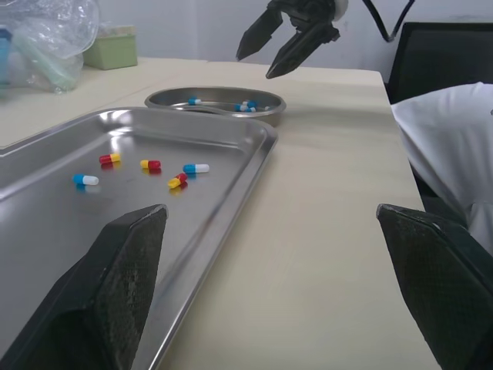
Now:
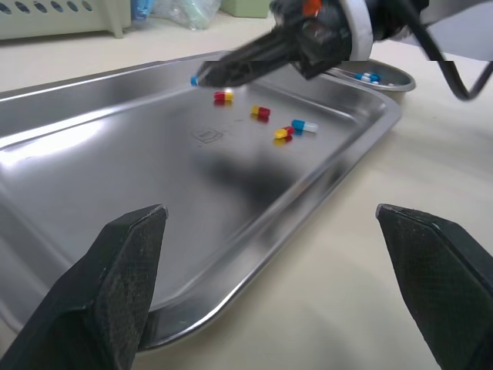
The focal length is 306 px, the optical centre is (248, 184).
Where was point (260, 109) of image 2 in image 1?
[149, 162]
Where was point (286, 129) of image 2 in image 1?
[178, 177]
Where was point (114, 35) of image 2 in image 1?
out of view
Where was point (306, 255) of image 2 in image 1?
[226, 298]
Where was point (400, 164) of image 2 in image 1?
[289, 180]
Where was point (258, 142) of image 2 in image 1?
[155, 197]
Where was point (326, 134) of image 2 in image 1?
[219, 170]
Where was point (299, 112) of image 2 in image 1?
[188, 154]
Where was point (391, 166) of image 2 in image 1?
[282, 184]
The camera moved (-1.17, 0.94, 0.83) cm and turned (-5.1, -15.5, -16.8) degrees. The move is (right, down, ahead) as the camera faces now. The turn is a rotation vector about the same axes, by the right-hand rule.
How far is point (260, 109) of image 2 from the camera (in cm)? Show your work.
Match in image 1: (149, 162)
Lens distortion: small
Corrected for the turn = (149, 162) rotated by (5.1, 15.5, 16.8) degrees = (247, 121)
Parallax in x = 247 - 260 = -13 px
Pixels from centre = 247 - 248 = -1 px
Depth = (focal length * move right - pixels from centre * move ahead) / parallax = (306 * (-1.17) - (-1) * 0.83) / (-13) = (-358.02 - (-0.83)) / (-13) = -357.19 / (-13) = 27.5 cm
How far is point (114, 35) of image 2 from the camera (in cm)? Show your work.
Match in image 1: out of view, so can't triangulate
Depth ~ 45.0 cm
